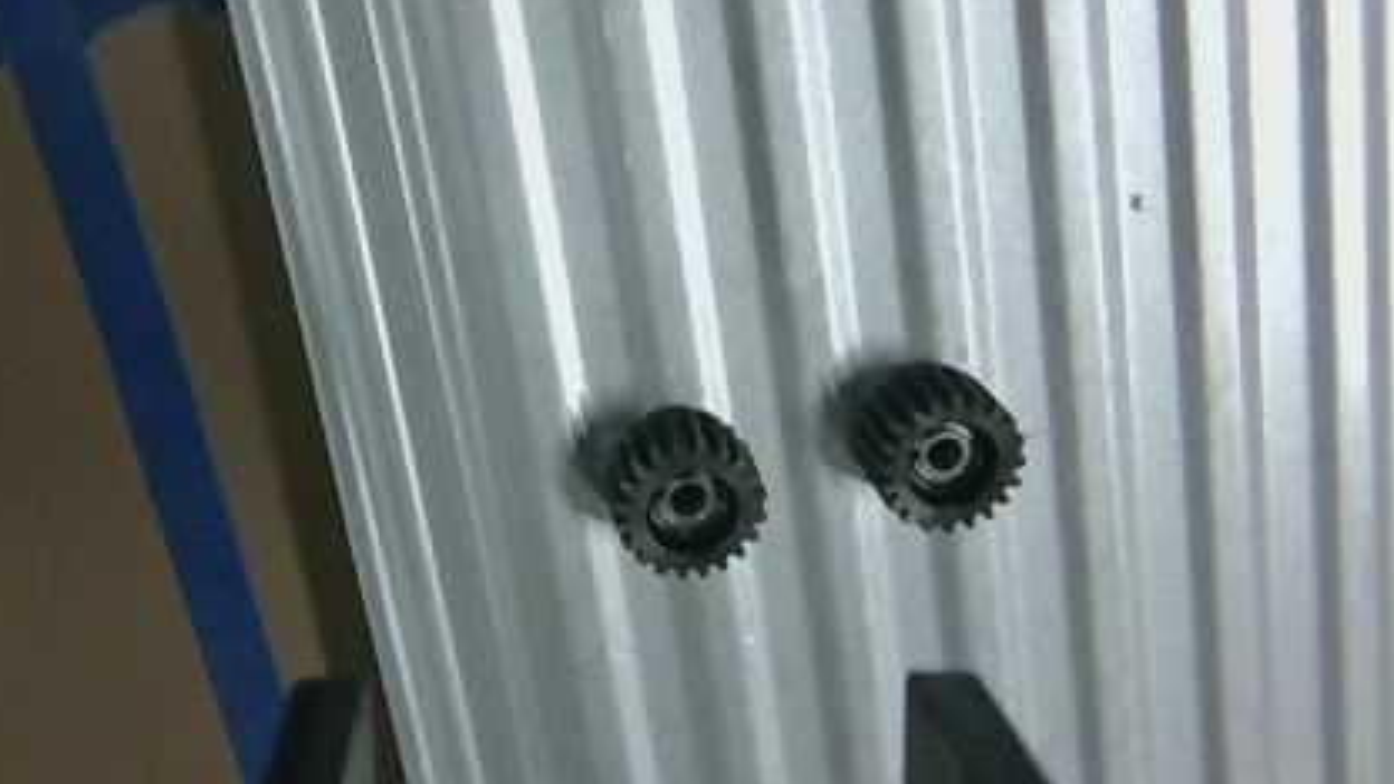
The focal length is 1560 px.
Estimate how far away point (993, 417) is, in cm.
21.6
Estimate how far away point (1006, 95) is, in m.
0.215
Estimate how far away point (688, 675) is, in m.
0.235
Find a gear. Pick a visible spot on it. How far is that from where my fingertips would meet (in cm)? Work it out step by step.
Where the fingertips would meet: pixel (634, 758), depth: about 16.0 cm
Gear: pixel (688, 490), depth: about 22.1 cm
Forward = object depth - fingertip depth = 22.1 - 16.0 = 6.1 cm
Right of the fingertips: about 1.2 cm
Down from the fingertips: about -1.6 cm
Straight-line distance = sqrt(forward^2 + right^2 + down^2) = sqrt(6.1^2 + 1.2^2 + (-1.6)^2) = 6.4 cm
